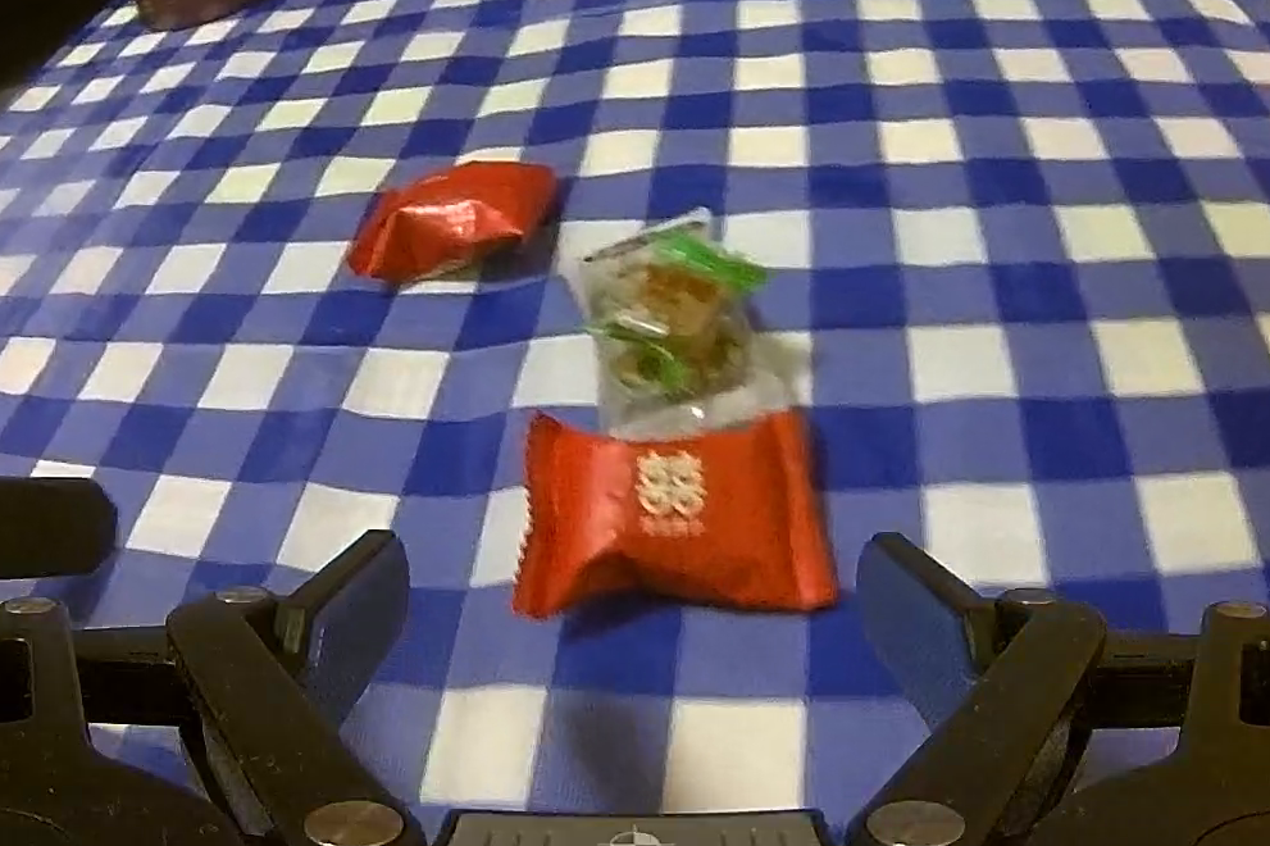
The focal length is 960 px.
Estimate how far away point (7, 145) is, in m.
0.463
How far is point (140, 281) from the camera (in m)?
0.342
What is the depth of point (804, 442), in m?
0.227
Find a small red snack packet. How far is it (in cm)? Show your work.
Location: (710, 517)
Edge pixels: (531, 516), (816, 512)
Apparent size = sqrt((816 - 531)^2 + (516 - 512)^2) = 285 px
True size: about 6.4 cm
Distance = focal length * true size / apparent size = 960 * 6.4 / 285 = 21.6 cm
